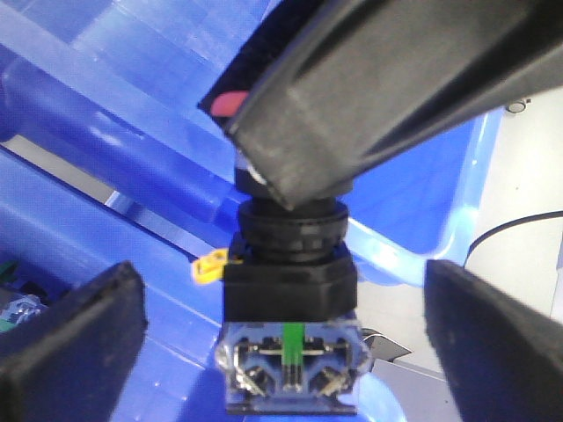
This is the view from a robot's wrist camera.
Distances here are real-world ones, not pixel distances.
So how far is the point at <416, 90> from the point at <444, 185>? A rough figure will do. Answer: 0.15 meters
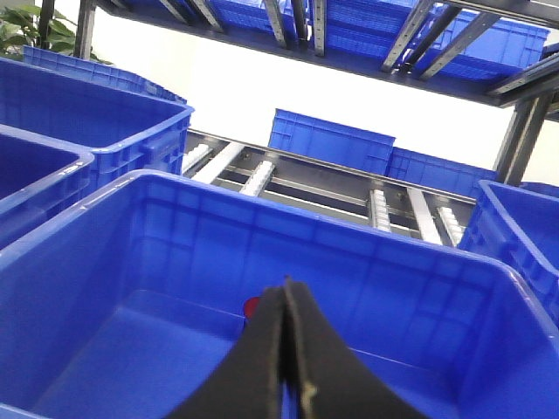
So how far is the point at <270, 378> from the point at <362, 58>? A rough figure will do. Answer: 1.56 meters
